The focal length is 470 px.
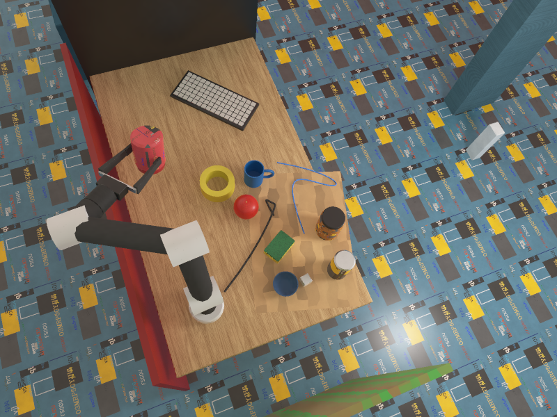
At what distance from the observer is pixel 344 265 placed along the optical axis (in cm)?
140.0

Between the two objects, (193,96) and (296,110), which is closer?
(193,96)

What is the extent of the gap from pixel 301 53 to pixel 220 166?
57.08 inches

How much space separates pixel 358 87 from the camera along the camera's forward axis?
2691 mm

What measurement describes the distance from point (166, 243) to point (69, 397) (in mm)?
1337

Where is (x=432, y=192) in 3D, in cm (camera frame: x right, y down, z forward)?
(81.8, -8.3, 247.5)

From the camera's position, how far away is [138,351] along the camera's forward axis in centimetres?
204.9

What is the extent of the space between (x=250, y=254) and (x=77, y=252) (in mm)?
1092

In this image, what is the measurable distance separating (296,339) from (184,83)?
1215 mm

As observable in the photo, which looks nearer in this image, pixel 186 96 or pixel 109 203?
pixel 109 203

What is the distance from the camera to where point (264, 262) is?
1.51m

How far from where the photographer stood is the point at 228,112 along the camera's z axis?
5.549ft

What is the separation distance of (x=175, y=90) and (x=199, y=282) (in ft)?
2.78

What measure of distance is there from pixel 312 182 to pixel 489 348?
1275 mm

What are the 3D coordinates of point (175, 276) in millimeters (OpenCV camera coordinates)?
(-323, 215, 1466)

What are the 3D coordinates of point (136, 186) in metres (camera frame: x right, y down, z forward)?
(-0.362, -0.056, 1.188)

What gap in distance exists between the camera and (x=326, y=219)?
1457 mm

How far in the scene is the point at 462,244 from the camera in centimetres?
237.8

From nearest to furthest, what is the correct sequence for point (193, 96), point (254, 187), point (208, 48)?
point (254, 187) < point (193, 96) < point (208, 48)

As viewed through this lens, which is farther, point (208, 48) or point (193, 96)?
point (208, 48)

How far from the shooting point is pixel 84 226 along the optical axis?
1.07 meters

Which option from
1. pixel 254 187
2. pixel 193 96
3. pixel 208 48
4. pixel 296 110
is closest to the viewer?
pixel 254 187

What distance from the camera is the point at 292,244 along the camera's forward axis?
151.5cm
